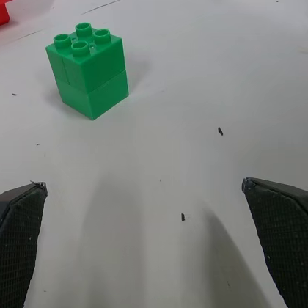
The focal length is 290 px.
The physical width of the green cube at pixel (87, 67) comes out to 4.3 centimetres.
